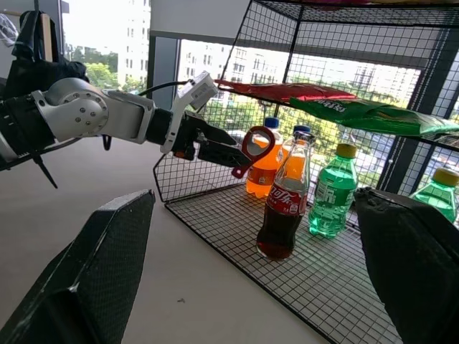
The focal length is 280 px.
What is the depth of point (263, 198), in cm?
56.2
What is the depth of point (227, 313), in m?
0.29
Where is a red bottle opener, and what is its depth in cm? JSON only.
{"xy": [254, 152], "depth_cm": 43.1}
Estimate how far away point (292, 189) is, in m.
0.38
